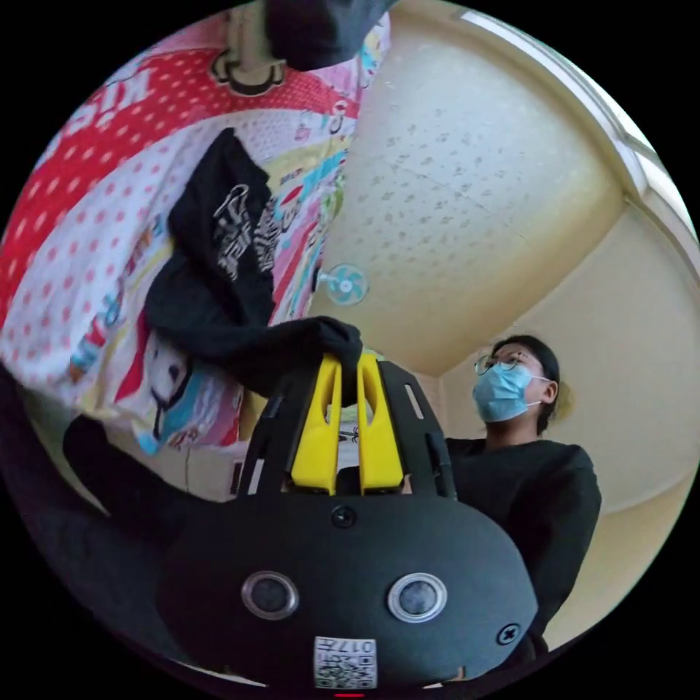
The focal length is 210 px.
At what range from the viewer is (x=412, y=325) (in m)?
2.275

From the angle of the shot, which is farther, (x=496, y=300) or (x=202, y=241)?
(x=496, y=300)

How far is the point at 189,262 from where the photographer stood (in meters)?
0.208

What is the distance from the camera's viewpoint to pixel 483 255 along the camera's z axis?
1.477m

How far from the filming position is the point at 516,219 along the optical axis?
1.125 m

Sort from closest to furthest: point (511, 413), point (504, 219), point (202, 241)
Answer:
point (202, 241)
point (511, 413)
point (504, 219)

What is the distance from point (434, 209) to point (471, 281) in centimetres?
81.6

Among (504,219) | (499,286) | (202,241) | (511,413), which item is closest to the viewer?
(202,241)

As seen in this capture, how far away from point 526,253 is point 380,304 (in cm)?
155.9

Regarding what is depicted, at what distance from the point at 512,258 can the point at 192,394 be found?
230.7 cm

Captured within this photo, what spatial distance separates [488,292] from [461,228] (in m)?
0.796

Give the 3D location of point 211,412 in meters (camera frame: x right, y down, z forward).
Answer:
(-0.299, 0.115, 0.356)

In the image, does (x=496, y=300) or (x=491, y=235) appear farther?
(x=496, y=300)

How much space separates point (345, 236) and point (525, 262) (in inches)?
67.65

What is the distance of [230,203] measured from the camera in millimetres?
223

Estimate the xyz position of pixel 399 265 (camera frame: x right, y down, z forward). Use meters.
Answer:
(0.394, -0.801, 1.663)

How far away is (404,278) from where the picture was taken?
1776 millimetres

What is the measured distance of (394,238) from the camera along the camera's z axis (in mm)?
1457

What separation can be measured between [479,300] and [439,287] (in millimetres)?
519

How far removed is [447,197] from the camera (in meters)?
1.119

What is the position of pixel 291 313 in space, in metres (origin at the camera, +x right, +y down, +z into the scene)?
(-0.335, -0.226, 1.038)

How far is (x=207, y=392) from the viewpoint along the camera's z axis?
0.331 meters

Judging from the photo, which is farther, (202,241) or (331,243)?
(331,243)
